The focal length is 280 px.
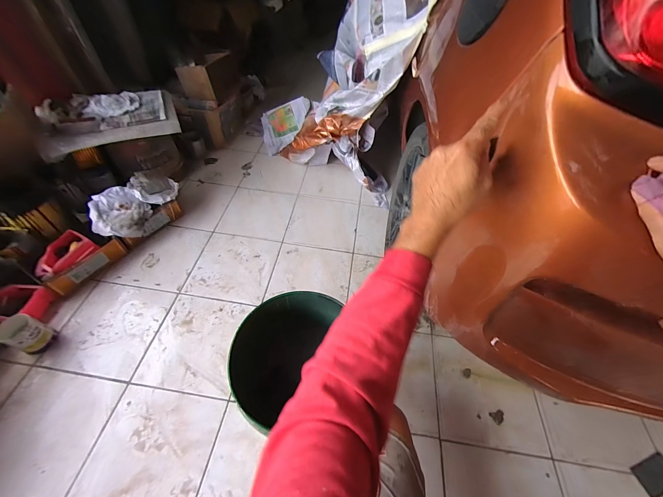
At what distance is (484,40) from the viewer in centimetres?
45.5

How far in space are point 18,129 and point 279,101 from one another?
4.725 feet

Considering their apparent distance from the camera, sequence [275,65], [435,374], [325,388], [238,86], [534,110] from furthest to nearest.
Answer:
[275,65]
[238,86]
[435,374]
[534,110]
[325,388]

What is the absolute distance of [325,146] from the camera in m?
1.438

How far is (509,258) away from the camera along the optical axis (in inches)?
20.28

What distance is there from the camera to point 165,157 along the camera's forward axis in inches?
51.07

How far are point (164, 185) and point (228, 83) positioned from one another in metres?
0.715

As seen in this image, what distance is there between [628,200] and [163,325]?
1.113 meters

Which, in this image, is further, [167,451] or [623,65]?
[167,451]

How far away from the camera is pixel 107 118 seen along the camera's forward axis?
1051mm

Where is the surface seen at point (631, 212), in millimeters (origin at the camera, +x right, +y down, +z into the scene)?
(331, -39, 309)

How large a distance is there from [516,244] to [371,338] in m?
0.371

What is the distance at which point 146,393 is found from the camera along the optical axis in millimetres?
798

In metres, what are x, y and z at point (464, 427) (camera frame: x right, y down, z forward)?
(0.374, 0.502, 0.786)

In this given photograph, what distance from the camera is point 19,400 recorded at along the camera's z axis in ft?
2.523

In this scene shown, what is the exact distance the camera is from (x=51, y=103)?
106.8cm

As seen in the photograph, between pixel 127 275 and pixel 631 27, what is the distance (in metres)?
1.312

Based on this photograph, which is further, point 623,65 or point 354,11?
point 354,11

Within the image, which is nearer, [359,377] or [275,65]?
[359,377]

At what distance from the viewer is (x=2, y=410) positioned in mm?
749

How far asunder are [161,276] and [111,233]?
9.03 inches

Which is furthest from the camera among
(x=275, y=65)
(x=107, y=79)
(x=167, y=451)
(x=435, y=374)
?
(x=275, y=65)

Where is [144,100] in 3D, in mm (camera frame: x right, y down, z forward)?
(-766, -608, 1149)
